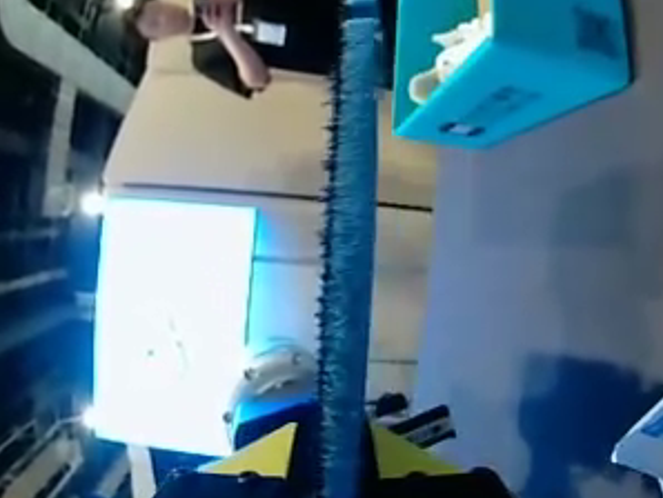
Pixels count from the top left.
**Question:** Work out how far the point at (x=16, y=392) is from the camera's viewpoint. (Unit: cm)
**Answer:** Around 481.2 centimetres.

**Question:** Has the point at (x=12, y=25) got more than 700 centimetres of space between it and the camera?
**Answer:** no

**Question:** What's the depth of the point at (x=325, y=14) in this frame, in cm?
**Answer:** Around 165.9 centimetres.

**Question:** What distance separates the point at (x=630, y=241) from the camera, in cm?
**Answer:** It's roughly 33.4 centimetres from the lens.

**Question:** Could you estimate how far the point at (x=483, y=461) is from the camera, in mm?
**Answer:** The point at (x=483, y=461) sits about 563 millimetres away.

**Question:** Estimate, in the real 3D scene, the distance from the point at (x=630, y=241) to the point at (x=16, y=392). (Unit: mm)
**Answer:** roughly 6462 millimetres

